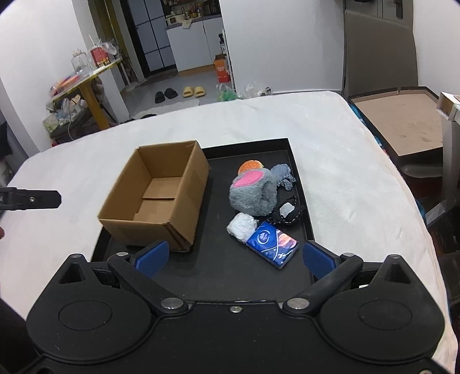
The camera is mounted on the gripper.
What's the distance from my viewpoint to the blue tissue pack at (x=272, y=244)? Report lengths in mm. 337 millimetres.
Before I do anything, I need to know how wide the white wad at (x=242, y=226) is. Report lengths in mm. 43 millimetres.
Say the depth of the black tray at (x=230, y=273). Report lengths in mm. 339 millimetres.
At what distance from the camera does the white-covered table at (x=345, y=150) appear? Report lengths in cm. 48.3 centimetres.
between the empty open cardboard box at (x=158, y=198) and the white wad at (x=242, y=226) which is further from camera The empty open cardboard box.
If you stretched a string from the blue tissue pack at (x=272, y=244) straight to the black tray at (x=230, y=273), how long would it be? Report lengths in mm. 84 millimetres.
